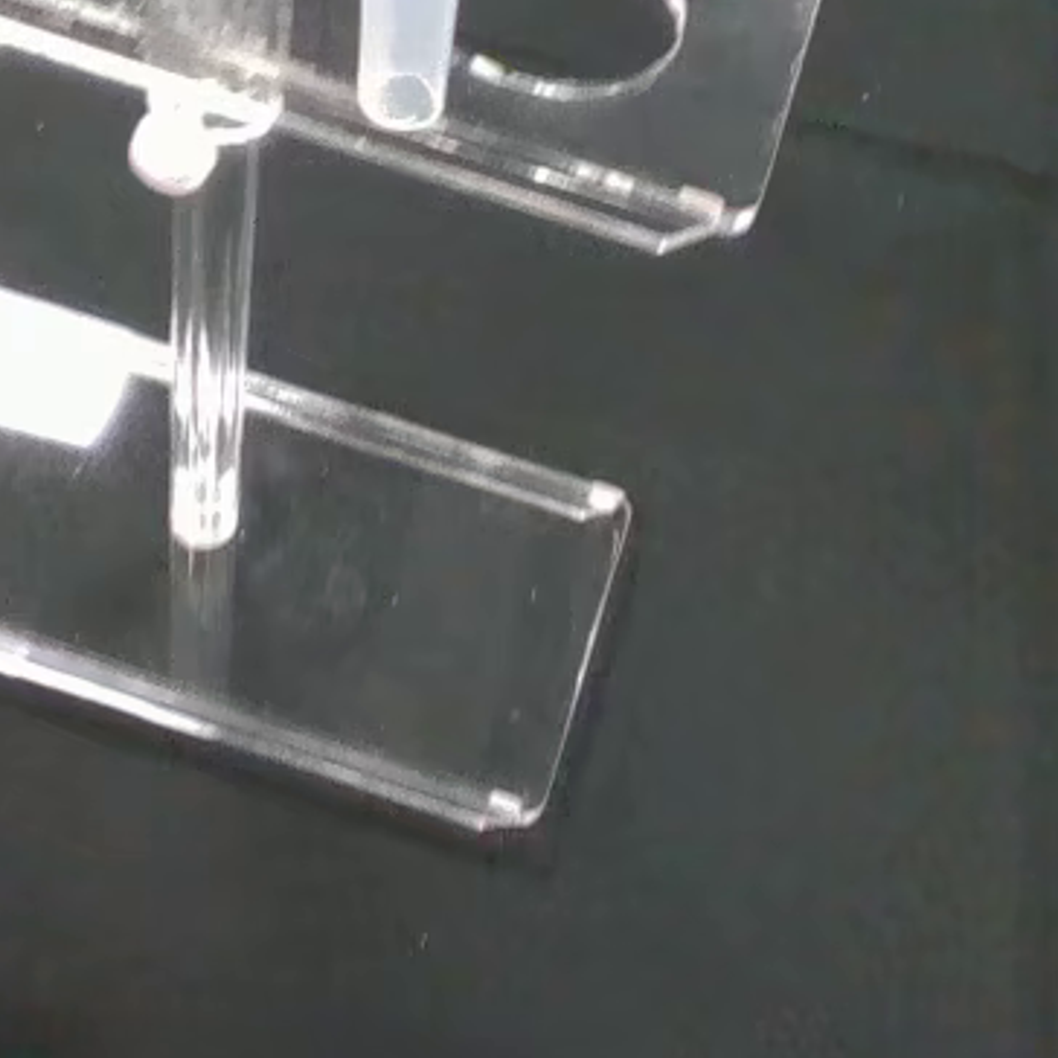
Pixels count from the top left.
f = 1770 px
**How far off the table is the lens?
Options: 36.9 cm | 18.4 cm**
36.9 cm

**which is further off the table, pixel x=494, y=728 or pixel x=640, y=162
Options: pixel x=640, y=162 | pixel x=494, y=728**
pixel x=640, y=162

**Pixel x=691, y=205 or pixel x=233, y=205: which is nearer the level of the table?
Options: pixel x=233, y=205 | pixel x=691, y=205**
pixel x=233, y=205

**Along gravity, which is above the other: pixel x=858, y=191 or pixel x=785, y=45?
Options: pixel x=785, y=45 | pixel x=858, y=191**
pixel x=785, y=45

